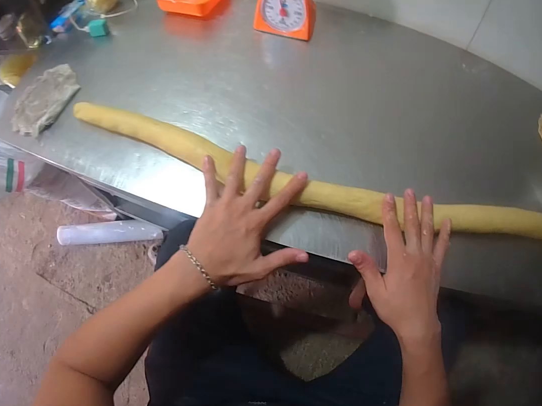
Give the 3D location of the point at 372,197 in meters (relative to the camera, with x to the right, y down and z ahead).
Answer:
(0.140, -0.006, 0.412)

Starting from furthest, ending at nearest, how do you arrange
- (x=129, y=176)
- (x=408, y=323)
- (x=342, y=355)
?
(x=342, y=355) → (x=129, y=176) → (x=408, y=323)

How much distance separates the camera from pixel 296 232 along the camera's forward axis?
16.76 inches

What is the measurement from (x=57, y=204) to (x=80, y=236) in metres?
0.290

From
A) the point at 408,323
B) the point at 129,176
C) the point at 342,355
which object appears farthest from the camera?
the point at 342,355

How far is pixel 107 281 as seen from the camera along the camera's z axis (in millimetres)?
1105

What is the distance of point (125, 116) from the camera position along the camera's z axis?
1.459 feet

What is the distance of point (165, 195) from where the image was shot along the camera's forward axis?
44.1 centimetres

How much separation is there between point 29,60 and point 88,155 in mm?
945

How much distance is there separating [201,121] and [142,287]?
28.5cm

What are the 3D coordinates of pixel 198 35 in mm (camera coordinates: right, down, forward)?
(-162, -373, 602)

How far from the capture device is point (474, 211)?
16.10 inches

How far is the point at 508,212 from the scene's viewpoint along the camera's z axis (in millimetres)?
404

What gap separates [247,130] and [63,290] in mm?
1146

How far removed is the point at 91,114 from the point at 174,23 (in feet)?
1.112

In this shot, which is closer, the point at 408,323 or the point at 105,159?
the point at 408,323

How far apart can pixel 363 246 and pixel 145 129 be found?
0.370 metres

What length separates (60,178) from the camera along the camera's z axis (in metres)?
0.773

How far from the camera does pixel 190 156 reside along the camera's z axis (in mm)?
431

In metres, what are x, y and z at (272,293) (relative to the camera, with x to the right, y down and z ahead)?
(0.007, 0.338, 1.119)

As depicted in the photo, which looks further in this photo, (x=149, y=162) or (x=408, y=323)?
(x=149, y=162)

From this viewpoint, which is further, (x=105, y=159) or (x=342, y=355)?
(x=342, y=355)

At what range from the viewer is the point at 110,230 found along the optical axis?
112.9 centimetres
